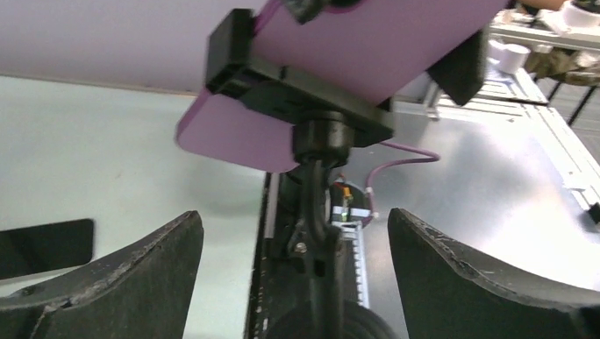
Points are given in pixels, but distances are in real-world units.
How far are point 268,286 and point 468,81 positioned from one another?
36.2cm

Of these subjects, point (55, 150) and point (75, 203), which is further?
point (55, 150)

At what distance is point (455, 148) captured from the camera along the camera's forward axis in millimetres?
675

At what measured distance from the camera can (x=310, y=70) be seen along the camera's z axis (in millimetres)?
145

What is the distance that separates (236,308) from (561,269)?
440mm

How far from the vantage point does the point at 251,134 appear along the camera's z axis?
0.19 m

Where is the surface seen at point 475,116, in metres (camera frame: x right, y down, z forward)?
(0.352, -0.108, 0.759)

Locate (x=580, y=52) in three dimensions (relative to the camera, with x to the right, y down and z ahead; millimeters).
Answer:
(854, -355, 1145)

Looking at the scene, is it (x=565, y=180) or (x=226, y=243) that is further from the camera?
(x=565, y=180)

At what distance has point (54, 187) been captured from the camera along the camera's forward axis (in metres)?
0.51

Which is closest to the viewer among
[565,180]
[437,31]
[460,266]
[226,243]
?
[460,266]

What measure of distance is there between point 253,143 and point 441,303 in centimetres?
12.6

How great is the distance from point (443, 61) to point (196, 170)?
47.0cm

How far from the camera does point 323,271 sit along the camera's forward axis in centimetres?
19.0

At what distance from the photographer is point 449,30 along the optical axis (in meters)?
0.14

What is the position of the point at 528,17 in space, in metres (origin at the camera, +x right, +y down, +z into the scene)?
(0.698, -0.466, 1.150)

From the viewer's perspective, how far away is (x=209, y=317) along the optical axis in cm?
41.2

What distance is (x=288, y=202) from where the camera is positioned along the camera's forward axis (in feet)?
1.67

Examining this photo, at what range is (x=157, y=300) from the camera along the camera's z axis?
0.336ft

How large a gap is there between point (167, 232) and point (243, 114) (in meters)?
0.07

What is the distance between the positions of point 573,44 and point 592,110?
1774 millimetres

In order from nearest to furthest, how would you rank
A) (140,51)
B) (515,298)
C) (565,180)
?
(515,298), (565,180), (140,51)

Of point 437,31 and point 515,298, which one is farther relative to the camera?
point 437,31
